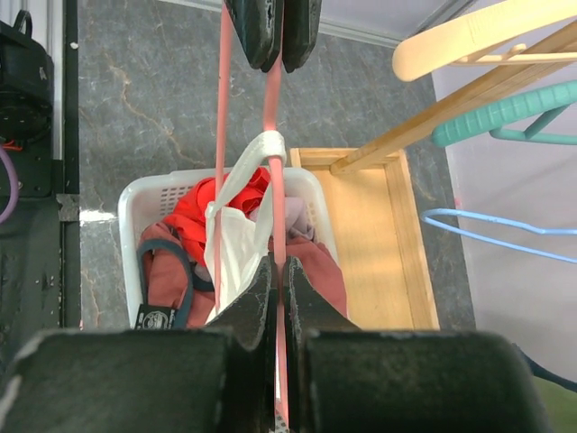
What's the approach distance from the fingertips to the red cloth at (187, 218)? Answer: 19.9 centimeters
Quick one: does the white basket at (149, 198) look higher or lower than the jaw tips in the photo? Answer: higher
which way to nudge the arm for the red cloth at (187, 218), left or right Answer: left
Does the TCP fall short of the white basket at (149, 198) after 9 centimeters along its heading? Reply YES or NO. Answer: YES
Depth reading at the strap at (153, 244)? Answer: 39.2 centimeters
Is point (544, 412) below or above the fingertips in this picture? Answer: below
